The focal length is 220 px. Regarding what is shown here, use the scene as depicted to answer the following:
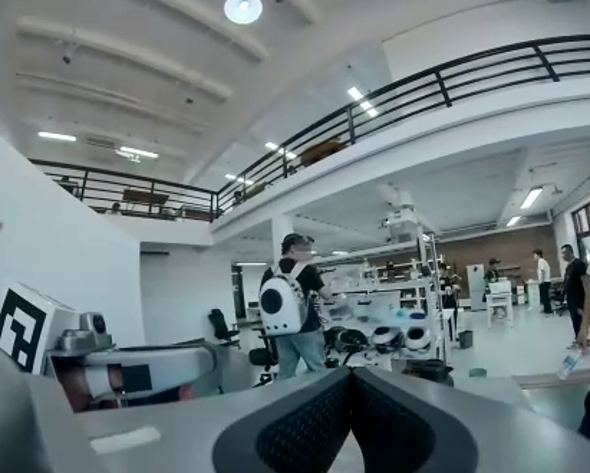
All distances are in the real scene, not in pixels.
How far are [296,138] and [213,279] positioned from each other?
14.722 ft

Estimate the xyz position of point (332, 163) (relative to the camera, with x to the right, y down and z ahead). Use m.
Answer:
(0.424, -0.898, 2.594)

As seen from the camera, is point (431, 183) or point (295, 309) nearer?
point (295, 309)

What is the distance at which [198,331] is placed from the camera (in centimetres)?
557.6

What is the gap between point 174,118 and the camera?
19.149 ft

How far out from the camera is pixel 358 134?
2.804 m

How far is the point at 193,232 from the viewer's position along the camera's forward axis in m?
4.949

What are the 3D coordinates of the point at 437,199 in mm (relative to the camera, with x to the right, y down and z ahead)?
(2489, -743, 3339)

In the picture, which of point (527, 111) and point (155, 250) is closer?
point (527, 111)

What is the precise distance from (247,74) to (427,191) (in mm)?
4988

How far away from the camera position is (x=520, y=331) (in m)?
2.388

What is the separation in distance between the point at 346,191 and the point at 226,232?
2.976m

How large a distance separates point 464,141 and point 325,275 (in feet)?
7.207

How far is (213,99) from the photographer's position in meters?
5.414

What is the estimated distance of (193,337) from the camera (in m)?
5.431

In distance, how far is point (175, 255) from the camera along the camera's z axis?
18.097ft

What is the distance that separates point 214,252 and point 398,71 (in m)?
5.996

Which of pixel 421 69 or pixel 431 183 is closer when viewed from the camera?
pixel 421 69

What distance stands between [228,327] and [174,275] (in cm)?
216.3

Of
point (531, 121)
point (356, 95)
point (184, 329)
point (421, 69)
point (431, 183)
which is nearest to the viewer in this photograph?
point (531, 121)

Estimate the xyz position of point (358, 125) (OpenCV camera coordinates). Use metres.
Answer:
(0.770, -1.496, 2.696)

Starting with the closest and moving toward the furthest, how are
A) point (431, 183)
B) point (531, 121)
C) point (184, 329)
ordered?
point (531, 121) < point (431, 183) < point (184, 329)

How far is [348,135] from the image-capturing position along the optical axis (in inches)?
122.29
